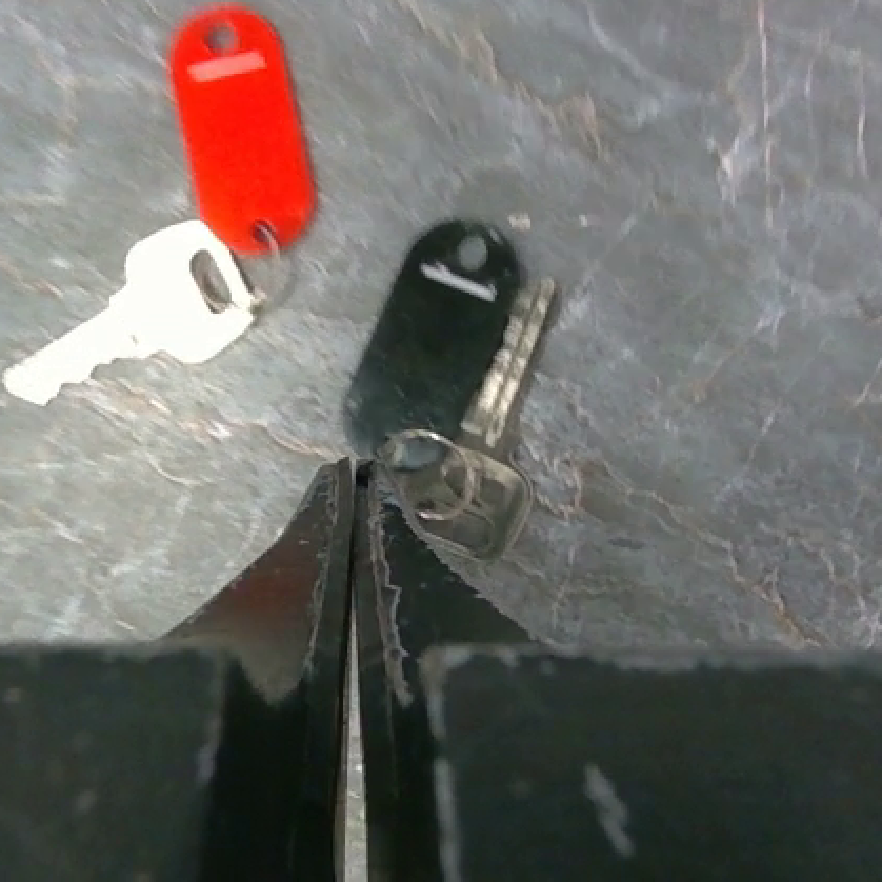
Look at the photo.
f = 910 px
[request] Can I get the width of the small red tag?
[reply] 2.2 cm
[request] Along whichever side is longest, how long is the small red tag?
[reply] Maybe 4.9 cm.
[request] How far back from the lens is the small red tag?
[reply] Maybe 17.5 cm.
